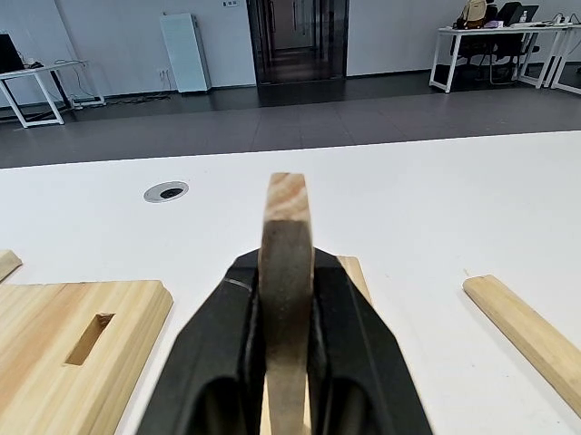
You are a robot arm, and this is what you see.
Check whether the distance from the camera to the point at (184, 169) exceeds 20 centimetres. yep
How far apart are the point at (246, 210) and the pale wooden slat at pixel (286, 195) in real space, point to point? 25.3 centimetres
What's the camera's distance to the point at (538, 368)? That's 15.4 centimetres.
